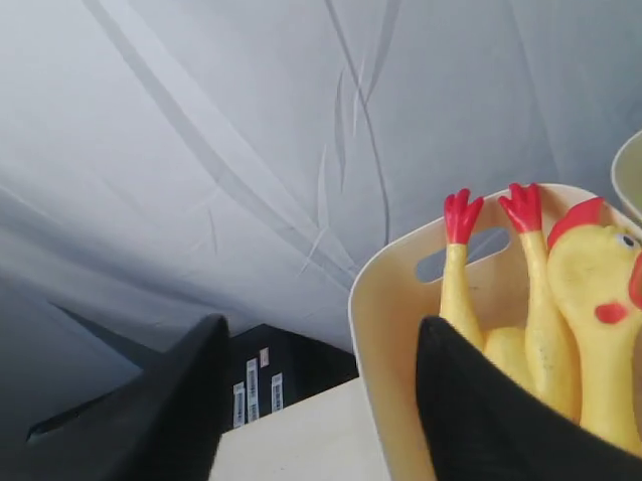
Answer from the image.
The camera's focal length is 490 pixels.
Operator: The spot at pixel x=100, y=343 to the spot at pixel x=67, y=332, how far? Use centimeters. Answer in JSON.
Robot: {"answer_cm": 7.9}
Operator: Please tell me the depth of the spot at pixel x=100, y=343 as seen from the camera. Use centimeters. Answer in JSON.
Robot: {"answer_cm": 90.6}
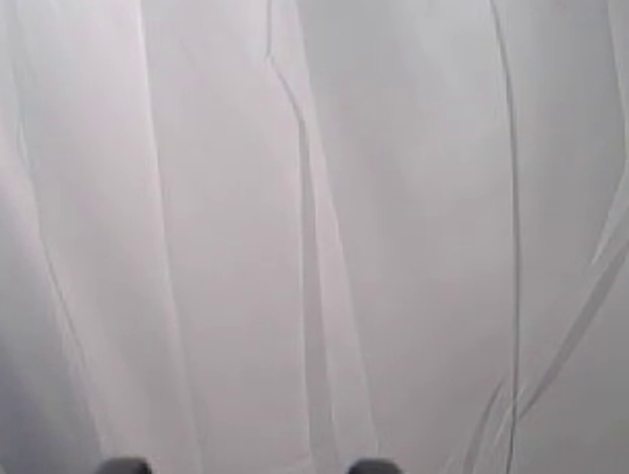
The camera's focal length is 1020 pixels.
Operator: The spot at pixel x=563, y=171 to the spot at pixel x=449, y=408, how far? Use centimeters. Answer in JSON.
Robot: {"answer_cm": 21.0}
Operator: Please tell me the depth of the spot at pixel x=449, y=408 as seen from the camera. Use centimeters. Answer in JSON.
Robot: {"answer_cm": 84.2}
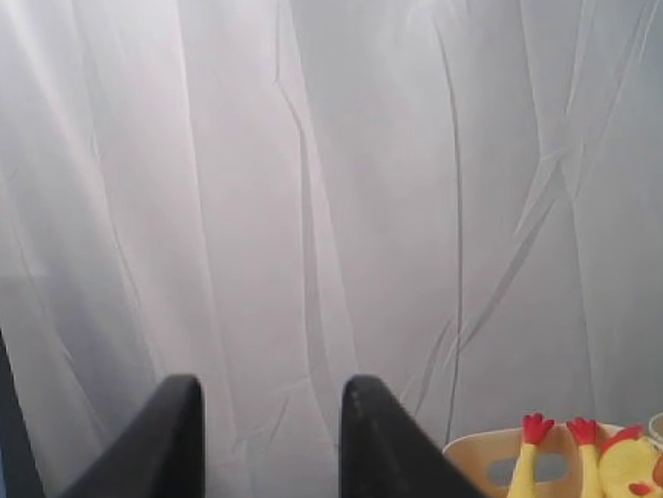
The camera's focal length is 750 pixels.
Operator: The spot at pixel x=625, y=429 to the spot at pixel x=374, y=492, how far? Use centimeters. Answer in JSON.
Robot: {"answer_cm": 66.3}
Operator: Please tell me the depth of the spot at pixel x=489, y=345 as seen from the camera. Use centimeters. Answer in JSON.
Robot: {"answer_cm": 85.4}
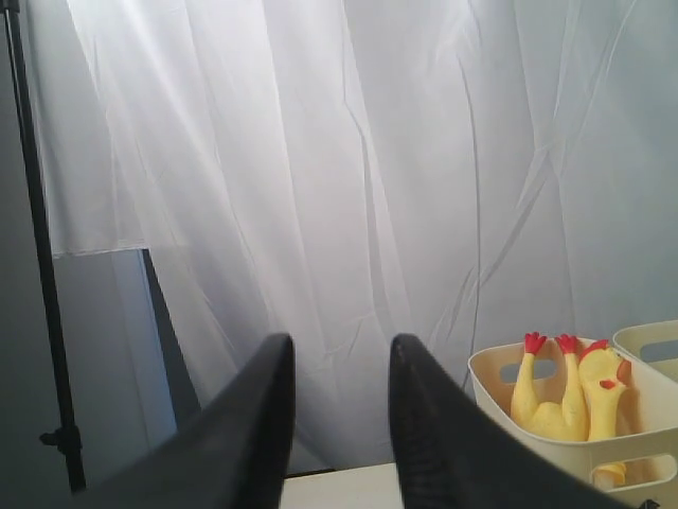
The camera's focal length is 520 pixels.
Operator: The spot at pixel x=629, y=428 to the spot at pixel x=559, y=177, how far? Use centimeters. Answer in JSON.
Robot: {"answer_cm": 35.3}
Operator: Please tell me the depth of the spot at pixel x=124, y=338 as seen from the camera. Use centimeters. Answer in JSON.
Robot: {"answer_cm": 109.1}
